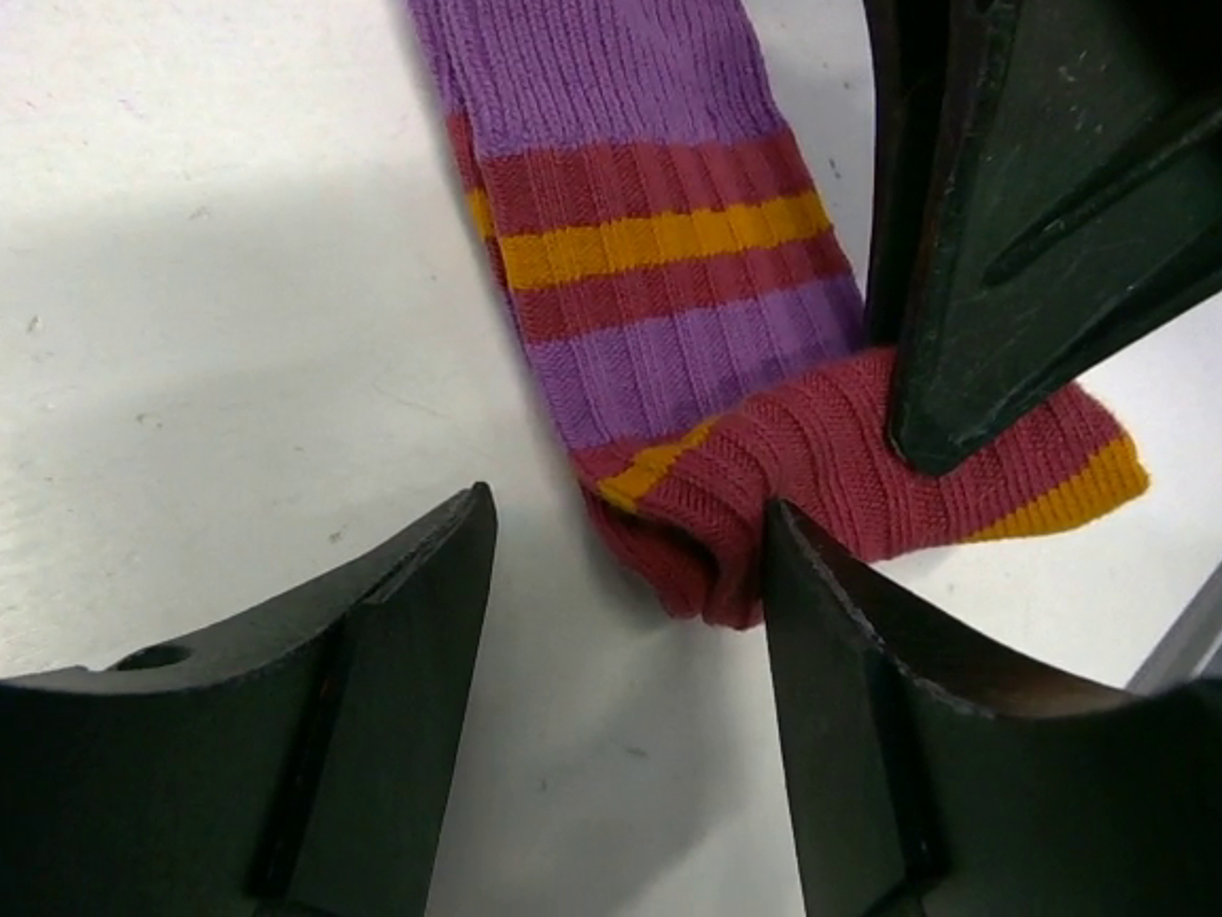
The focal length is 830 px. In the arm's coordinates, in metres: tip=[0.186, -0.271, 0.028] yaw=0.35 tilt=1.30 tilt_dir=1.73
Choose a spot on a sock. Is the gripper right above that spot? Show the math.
Sock: at (682, 289)
Where the gripper would land: (623, 511)
Gap right in the image ≈ 0.007 m
Gap up in the image ≈ 0.044 m
Image right, in the arm's axes = (cos(yaw), sin(yaw)) = (cos(0.35), sin(0.35)) = (0.939, 0.343)
Image up, in the arm's axes = (-sin(yaw), cos(yaw)) = (-0.343, 0.939)
Move = gap right * image right + gap up * image up = 0.007 * (0.939, 0.343) + 0.044 * (-0.343, 0.939) = (-0.009, 0.044) m
Target = tip + move = (0.186, -0.271) + (-0.009, 0.044) = (0.177, -0.227) m
Length of the move = sqrt((-0.009)^2 + 0.044^2) = 0.045 m
Lined up (within 0.02 m)? 0.045 >= 0.02, so no
